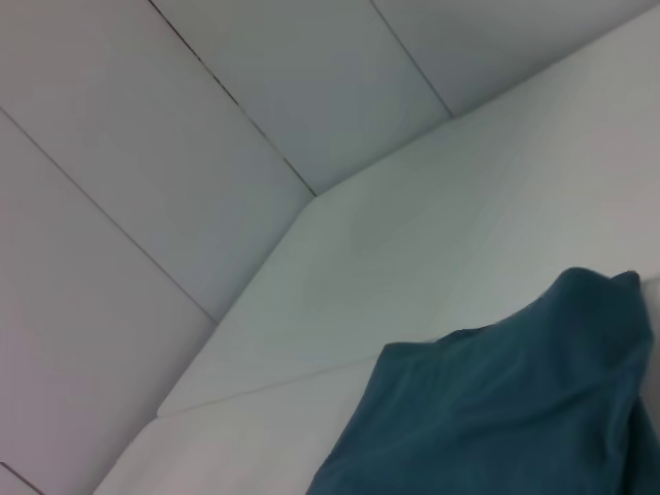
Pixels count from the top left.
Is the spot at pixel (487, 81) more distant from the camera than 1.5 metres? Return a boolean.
False

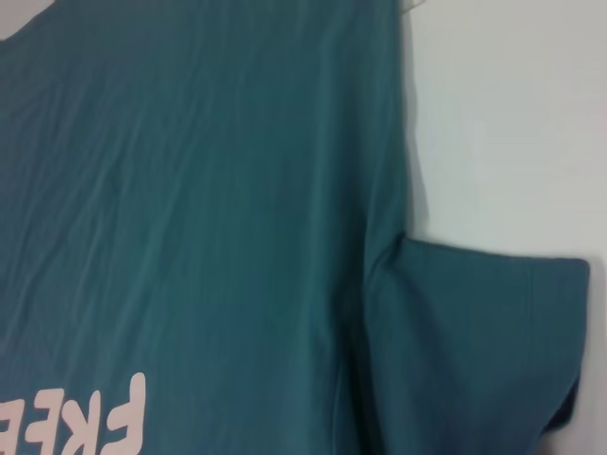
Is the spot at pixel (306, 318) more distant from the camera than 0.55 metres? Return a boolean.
False

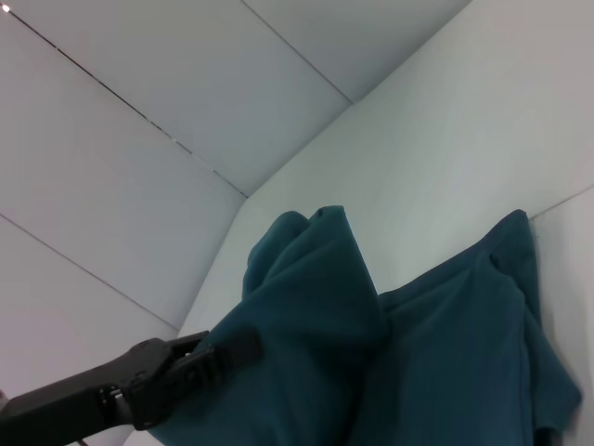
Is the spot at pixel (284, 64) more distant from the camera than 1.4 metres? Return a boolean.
False

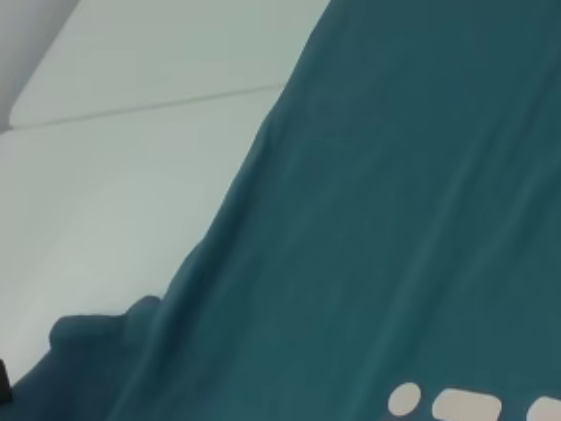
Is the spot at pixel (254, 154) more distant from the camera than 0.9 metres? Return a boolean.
False

